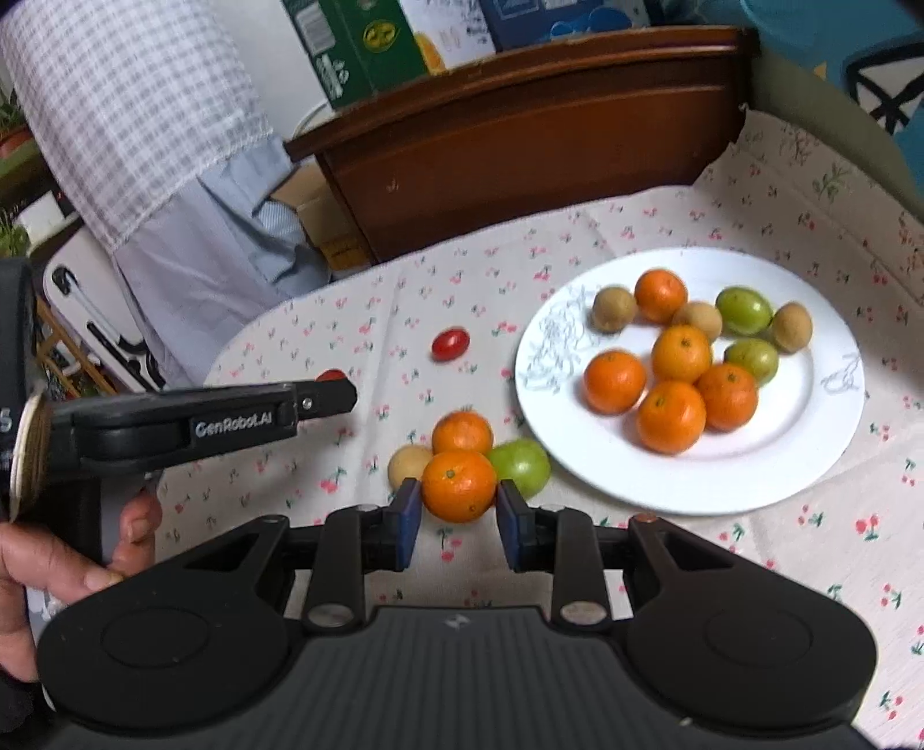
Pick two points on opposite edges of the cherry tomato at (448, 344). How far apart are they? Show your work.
Real span ≈ 2.7 cm
Edge pixels: (432, 353), (468, 335)
Span in pixels = √((468 − 432)² + (353 − 335)²) = 40 px
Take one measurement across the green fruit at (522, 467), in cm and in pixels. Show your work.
Real span ≈ 2.7 cm
Edge pixels: (510, 442), (535, 494)
Span in pixels = √((535 − 510)² + (494 − 442)²) = 58 px
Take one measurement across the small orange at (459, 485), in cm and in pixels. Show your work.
Real span ≈ 2.5 cm
Edge pixels: (459, 450), (459, 522)
Span in pixels = 522 − 450 = 72 px
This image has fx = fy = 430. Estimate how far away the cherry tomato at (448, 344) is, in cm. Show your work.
Distance from the camera = focal length × real span / span in pixels = 430 × 2.7 / 40 = 29.0 cm
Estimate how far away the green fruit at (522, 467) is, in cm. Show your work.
Distance from the camera = focal length × real span / span in pixels = 430 × 2.7 / 58 = 20.0 cm
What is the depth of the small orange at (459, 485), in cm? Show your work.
Distance from the camera = focal length × real span / span in pixels = 430 × 2.5 / 72 = 14.9 cm
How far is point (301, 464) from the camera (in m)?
0.27
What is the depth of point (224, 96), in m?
0.50
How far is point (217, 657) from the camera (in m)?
0.04
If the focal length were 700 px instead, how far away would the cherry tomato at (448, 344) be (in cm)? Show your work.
Distance from the camera = focal length × real span / span in pixels = 700 × 2.7 / 40 = 47.3 cm
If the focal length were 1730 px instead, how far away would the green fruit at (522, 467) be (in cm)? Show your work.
Distance from the camera = focal length × real span / span in pixels = 1730 × 2.7 / 58 = 80.5 cm
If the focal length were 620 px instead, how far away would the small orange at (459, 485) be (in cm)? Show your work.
Distance from the camera = focal length × real span / span in pixels = 620 × 2.5 / 72 = 21.5 cm
